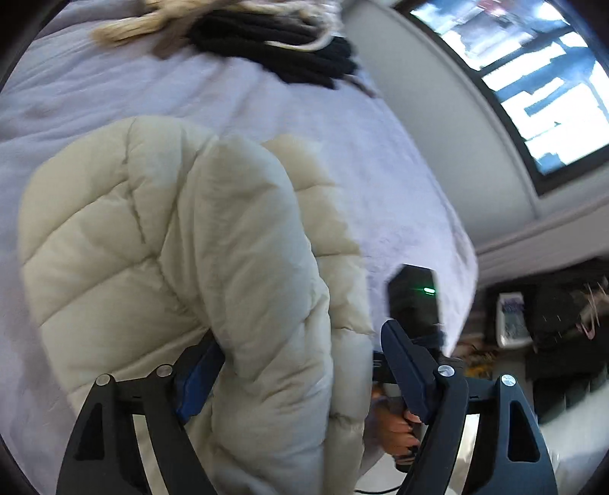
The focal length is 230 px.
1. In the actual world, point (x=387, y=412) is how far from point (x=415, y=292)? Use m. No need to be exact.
0.11
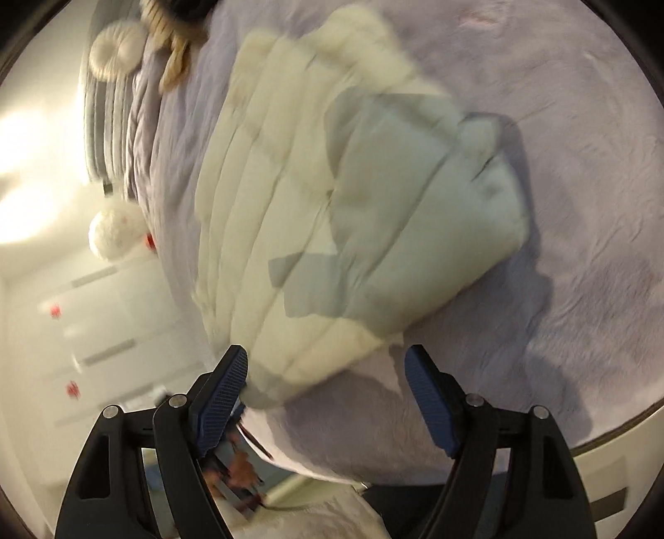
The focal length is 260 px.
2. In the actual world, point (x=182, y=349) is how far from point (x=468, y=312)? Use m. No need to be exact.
2.00
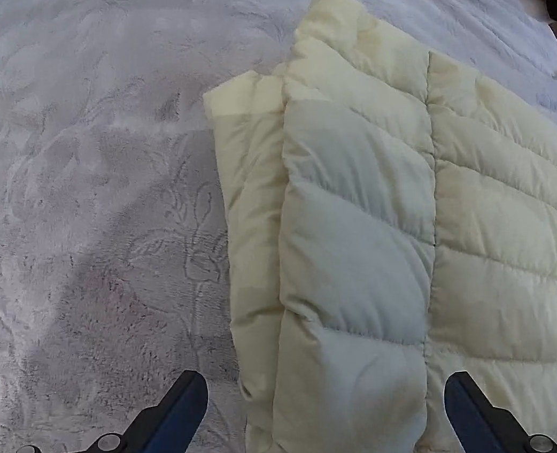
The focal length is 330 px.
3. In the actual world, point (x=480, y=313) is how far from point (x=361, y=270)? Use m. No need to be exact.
0.07
